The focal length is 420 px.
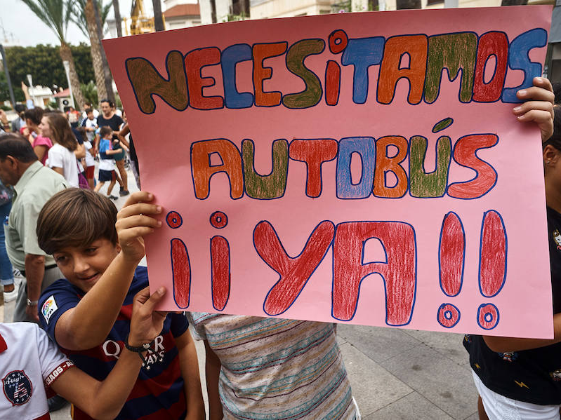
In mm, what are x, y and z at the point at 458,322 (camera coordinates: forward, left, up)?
(985, -411, -261)

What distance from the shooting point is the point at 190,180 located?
103 centimetres

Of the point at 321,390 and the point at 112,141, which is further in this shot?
the point at 112,141

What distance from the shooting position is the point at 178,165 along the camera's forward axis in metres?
1.02

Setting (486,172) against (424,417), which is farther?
(424,417)

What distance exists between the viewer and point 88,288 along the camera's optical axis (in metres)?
1.26

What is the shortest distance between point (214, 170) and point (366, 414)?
6.72ft

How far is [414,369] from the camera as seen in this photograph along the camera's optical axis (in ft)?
9.21

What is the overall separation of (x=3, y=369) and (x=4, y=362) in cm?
2

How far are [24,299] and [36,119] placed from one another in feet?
13.0

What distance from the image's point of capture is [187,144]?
1014 mm

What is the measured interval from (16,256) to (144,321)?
83.4 inches

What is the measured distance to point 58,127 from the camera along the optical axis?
4234 mm

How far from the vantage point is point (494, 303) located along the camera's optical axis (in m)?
0.96

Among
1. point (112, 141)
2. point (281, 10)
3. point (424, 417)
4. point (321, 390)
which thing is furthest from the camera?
point (281, 10)

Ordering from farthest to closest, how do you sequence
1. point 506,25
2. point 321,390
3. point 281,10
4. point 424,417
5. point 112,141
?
point 281,10 → point 112,141 → point 424,417 → point 321,390 → point 506,25

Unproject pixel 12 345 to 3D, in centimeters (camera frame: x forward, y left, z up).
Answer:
(108, 69, -35)

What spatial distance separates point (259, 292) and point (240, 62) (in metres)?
0.55

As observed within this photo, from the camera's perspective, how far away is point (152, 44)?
0.95m

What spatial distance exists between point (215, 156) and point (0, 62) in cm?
1943

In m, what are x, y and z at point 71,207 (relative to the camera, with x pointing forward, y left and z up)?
(1.31, 0.65, 0.01)

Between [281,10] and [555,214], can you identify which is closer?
[555,214]

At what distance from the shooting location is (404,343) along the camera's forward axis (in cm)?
309
